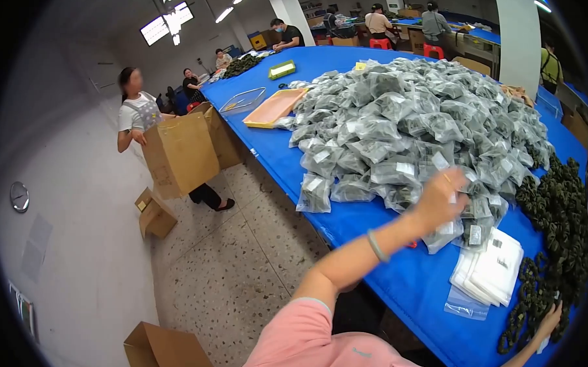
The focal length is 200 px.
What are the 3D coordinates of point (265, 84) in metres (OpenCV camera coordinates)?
(-0.251, -0.871, 1.591)

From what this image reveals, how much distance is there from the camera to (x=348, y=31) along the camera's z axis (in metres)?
3.00

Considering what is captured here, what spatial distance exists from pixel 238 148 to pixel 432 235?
7.149ft

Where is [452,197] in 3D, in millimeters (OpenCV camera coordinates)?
(386, 35, 373)

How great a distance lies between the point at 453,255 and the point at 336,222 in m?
0.34

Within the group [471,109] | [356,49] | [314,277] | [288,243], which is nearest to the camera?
[314,277]

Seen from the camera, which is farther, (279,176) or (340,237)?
(279,176)

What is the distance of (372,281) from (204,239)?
1.77m

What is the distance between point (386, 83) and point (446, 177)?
1.255ft

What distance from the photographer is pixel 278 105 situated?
1111mm

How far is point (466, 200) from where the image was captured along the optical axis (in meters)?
0.37

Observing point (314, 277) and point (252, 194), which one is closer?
point (314, 277)

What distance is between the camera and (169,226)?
1.92 meters

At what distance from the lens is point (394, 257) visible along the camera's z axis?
41.1 cm

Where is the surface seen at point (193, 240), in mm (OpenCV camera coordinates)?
(-1037, 588, 1822)

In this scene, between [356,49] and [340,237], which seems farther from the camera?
[356,49]

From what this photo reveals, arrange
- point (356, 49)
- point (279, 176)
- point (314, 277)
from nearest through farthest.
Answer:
point (314, 277)
point (279, 176)
point (356, 49)

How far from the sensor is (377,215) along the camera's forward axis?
1.647 ft

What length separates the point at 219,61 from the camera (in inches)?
175.85

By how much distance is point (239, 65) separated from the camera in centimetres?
259.7

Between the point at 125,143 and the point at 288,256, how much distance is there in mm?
1457

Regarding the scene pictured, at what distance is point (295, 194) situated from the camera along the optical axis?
2.212 ft

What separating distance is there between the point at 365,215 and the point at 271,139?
632 millimetres
